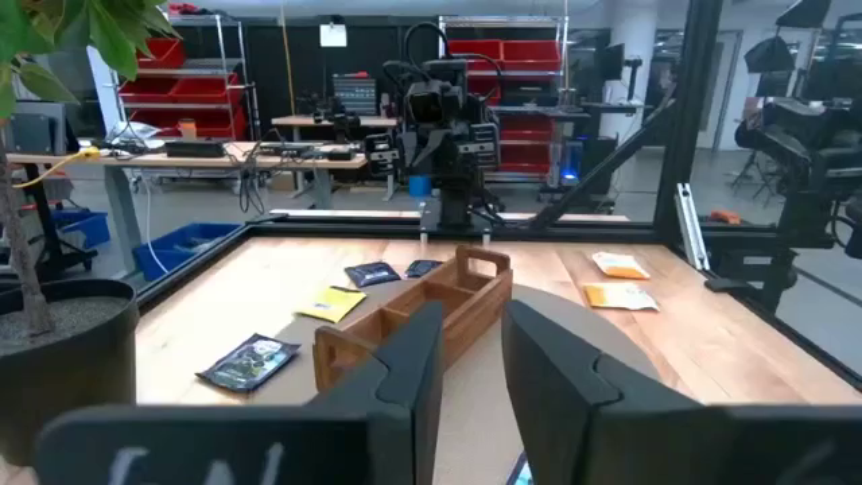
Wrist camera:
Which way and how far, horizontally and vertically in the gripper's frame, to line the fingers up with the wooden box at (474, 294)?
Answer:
3.0 centimetres right, then 14.5 centimetres down
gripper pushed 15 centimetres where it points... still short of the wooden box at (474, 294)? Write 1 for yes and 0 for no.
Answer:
1
